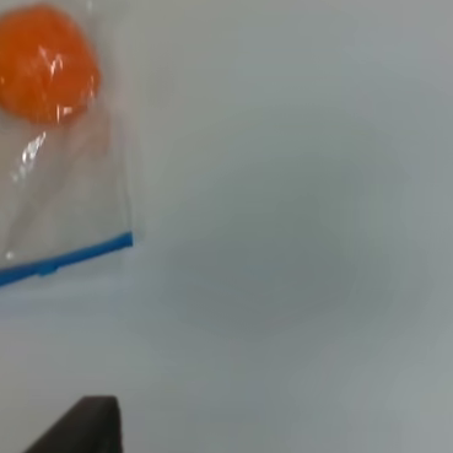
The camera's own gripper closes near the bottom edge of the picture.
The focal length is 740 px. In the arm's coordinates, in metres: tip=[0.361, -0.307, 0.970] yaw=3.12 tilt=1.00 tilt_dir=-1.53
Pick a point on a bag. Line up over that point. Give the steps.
Bag: at (6, 195)
Going straight down, the gripper lands: below the picture
Error right in the picture ~ -0.190 m
Error up in the picture ~ 0.263 m
Picture right, in the arm's axes = (cos(yaw), sin(yaw)) = (cos(3.12), sin(3.12)) = (-1.000, 0.022)
Picture up, in the arm's axes = (-sin(yaw), cos(yaw)) = (-0.022, -1.000)
Move = error right * picture right + error up * picture up = -0.190 * (-1.000, 0.022) + 0.263 * (-0.022, -1.000) = (0.184, -0.267) m
Goal = tip + move = (0.361, -0.307) + (0.184, -0.267) = (0.545, -0.574) m
Length of the move = sqrt(0.184**2 + (-0.267)**2) = 0.324 m
Lined up before the move (within 0.02 m)? 0.324 >= 0.02, so no
